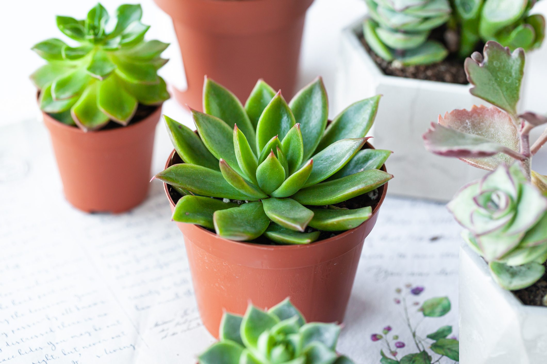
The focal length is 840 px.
Input: Along the viewing direction, how far away is the brown plastic pot at <273, 270>? (Unit: inches) Write numbers in words.
Output: Ten inches
Input: Give me the depth of the green echeveria rosette at <274, 165>. (Unit: inches) Write numbers in words.
Output: Ten inches
Input: I'd like the distance from the camera to the white ceramic planter box at <403, 120>. (Unit: inches) Write numbers in words.
Output: Thirteen inches
Input: Out of the surface at <462, 26> and the surface at <269, 300>, which is closer in?
Output: The surface at <269, 300>
